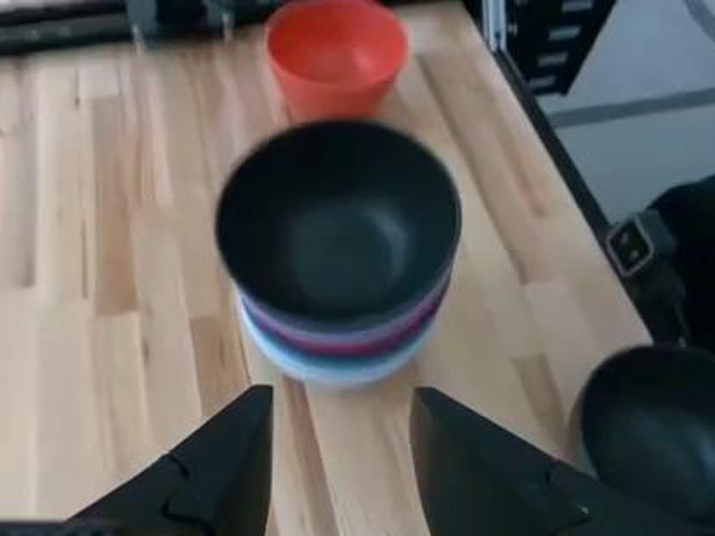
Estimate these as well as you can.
Query: Fingertips: closer than 110 centimetres to the lone black bowl near 688,436? Answer yes or no.
Result: yes
